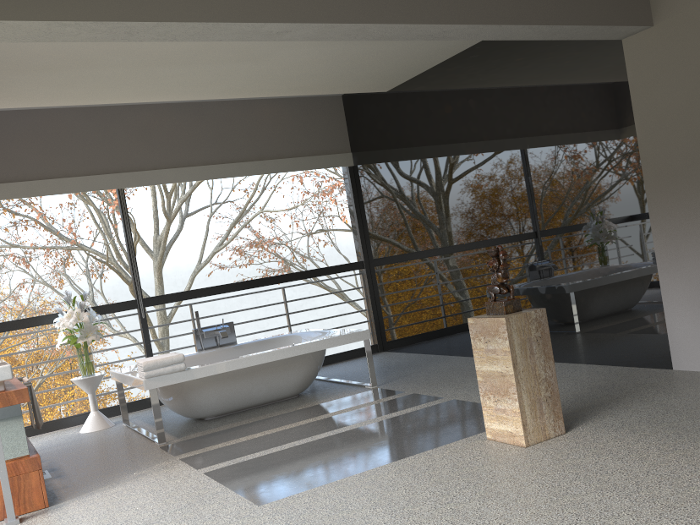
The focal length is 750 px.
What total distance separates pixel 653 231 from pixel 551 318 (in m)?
1.29

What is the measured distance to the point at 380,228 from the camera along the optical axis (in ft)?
27.4

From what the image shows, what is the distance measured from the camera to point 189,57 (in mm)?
5552

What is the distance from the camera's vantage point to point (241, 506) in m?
3.74

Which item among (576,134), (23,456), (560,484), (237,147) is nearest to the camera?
(560,484)

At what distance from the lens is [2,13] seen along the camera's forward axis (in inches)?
121

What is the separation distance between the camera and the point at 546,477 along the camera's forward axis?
3.40 meters

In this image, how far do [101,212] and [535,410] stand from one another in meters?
16.4

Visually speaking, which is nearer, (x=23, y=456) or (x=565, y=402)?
(x=23, y=456)

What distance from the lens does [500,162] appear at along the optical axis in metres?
6.43

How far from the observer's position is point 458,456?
3955mm

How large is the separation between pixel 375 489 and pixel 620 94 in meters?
3.29

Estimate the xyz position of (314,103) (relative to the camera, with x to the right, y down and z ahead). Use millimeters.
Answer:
(-394, -1791, 8499)

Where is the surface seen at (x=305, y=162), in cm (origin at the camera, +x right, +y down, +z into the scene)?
(-49, -111, 837)

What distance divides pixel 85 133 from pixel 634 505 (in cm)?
615

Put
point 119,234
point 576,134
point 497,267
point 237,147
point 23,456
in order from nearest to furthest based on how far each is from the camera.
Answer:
point 497,267 → point 23,456 → point 576,134 → point 237,147 → point 119,234

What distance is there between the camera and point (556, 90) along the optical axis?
5.75 m

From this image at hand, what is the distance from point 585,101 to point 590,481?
3196 mm

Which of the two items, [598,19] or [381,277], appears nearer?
[598,19]

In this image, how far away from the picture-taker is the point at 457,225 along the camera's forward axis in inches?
279

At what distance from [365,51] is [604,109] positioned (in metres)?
1.97

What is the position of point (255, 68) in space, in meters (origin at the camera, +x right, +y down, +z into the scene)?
(-0.77, -1.58, 6.16)

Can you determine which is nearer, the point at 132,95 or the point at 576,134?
the point at 576,134
